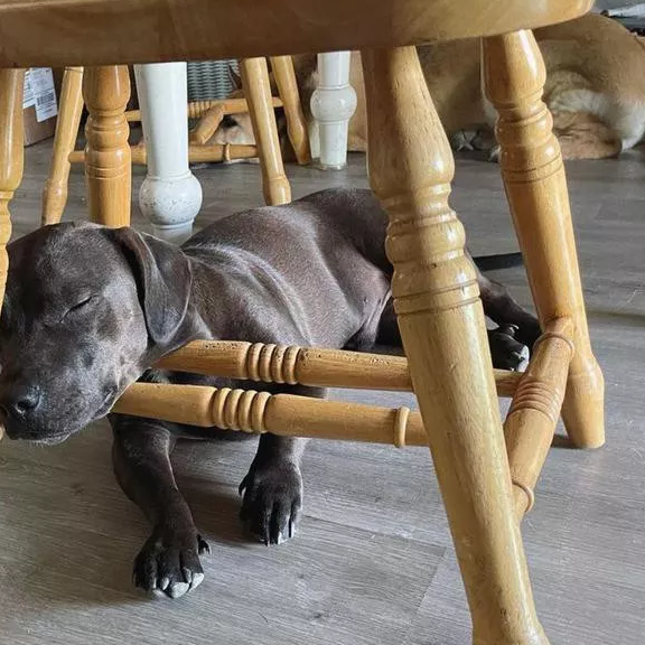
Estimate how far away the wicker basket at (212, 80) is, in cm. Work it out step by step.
Endpoints: (187, 80), (239, 80)
True size ~ 15.5 cm
Size in the image = 239 - 187 = 52 px
Focal length ~ 920 px
Depth = focal length * true size / size in the image = 920 * 15.5 / 52 = 274.2 cm
